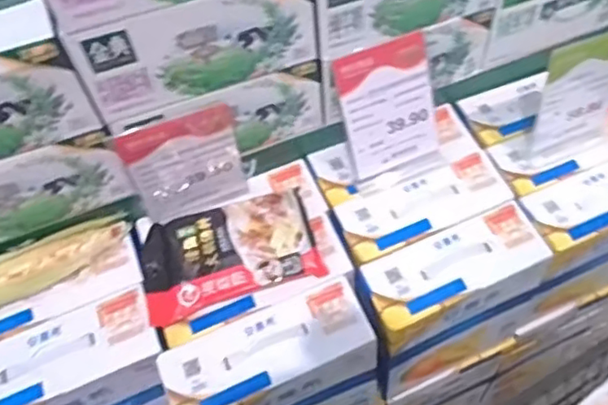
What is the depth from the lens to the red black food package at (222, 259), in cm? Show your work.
Edges: (142, 281), (310, 226)
True span across the view ≈ 26.1 cm
Span in pixels = √((310 - 142)² + (281 - 226)²) = 177 px
Focal length ≈ 630 px
Depth = focal length · true span / span in pixels = 630 · 26.1 / 177 = 92.9 cm
